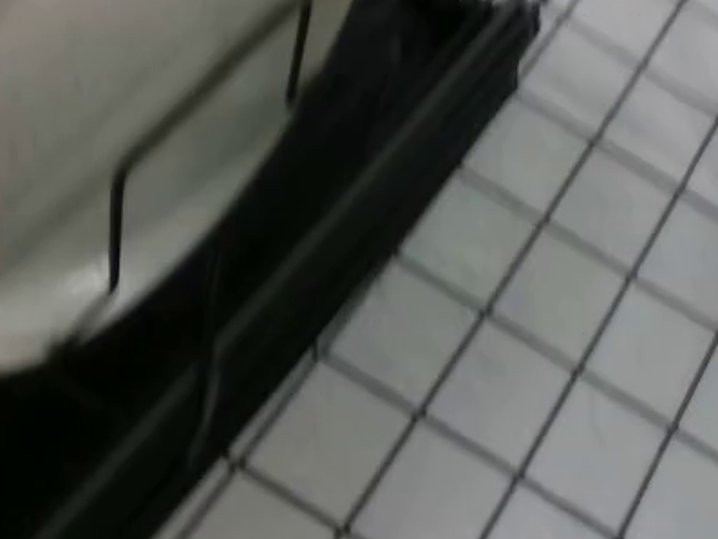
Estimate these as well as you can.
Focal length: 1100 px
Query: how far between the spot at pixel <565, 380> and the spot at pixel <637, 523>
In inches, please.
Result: roughly 2.5 in
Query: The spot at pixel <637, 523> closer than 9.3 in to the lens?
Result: No.
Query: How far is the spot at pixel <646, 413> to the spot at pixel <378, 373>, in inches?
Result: About 4.4 in apart.
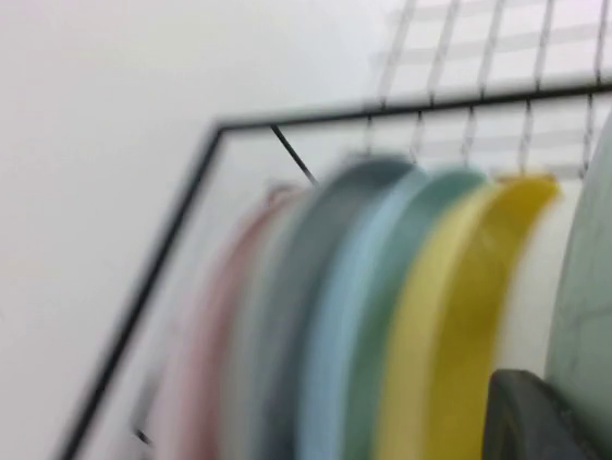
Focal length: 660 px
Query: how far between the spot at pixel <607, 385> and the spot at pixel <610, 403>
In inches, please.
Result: roughly 0.1 in
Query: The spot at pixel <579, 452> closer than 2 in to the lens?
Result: No.
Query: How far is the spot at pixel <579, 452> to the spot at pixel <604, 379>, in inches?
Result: About 0.5 in apart.
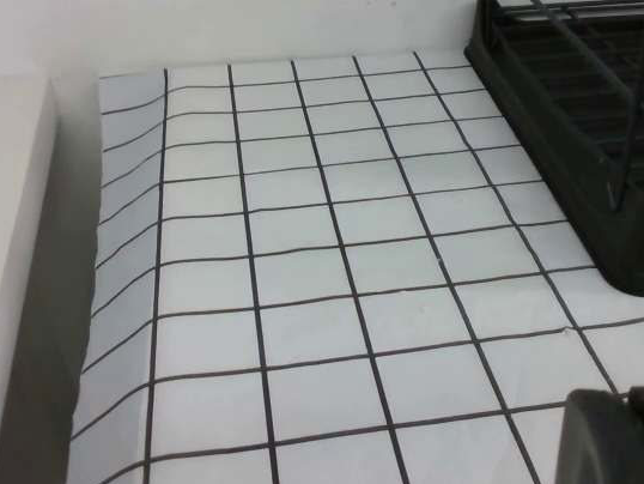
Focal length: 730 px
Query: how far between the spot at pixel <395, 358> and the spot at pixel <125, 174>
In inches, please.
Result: roughly 9.0 in
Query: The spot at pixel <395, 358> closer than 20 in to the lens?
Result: Yes.
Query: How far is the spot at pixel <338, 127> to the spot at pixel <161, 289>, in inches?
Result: About 7.8 in apart.
